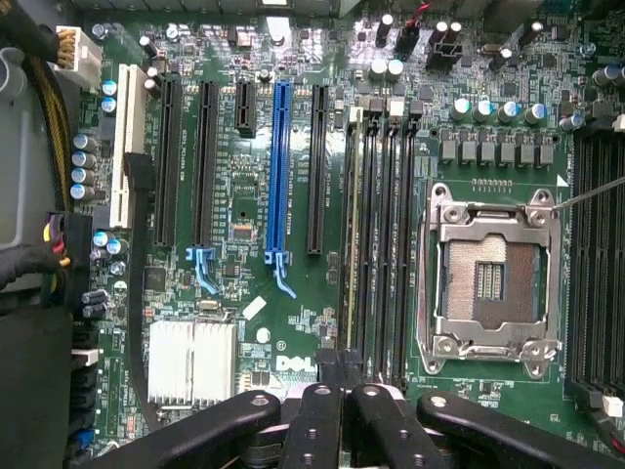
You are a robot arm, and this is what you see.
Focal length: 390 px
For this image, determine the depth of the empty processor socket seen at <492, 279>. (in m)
0.207
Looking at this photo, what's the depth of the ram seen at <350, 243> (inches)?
8.2
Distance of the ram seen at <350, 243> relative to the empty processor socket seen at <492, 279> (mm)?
80
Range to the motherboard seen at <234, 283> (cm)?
21.1
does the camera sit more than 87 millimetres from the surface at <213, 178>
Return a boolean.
True
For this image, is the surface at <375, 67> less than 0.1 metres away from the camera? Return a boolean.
False
